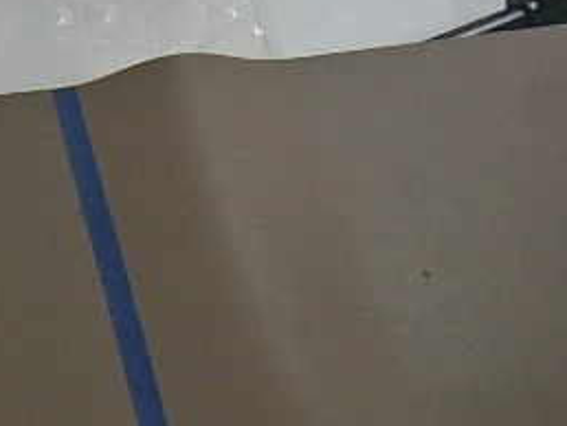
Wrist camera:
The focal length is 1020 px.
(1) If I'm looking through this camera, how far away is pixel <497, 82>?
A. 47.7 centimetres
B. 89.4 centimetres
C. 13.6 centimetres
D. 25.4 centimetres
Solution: A.
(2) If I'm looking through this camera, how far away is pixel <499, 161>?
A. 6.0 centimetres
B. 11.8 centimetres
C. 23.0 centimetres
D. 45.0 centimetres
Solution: D.
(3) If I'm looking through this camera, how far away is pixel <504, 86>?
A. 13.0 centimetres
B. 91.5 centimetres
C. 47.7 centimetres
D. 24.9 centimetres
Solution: C.
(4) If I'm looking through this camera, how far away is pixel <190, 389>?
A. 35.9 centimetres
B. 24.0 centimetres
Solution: A.
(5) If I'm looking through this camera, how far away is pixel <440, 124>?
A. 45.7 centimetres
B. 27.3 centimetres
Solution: A.
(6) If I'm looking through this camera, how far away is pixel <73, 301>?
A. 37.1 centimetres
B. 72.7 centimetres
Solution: A.
